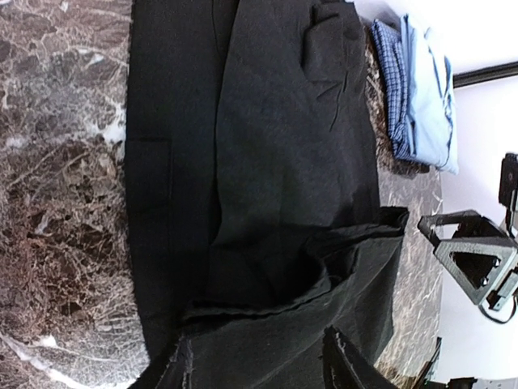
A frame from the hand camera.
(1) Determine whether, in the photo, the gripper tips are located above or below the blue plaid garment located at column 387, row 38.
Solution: Below.
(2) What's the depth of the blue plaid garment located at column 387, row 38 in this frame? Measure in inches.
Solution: 13.2 in.
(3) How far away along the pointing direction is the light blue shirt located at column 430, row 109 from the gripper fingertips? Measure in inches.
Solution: 12.3 in.
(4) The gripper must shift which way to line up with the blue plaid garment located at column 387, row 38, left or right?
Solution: Right.
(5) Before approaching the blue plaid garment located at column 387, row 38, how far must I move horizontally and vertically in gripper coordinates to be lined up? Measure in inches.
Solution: 7.7 in to the right, then 6.5 in up.
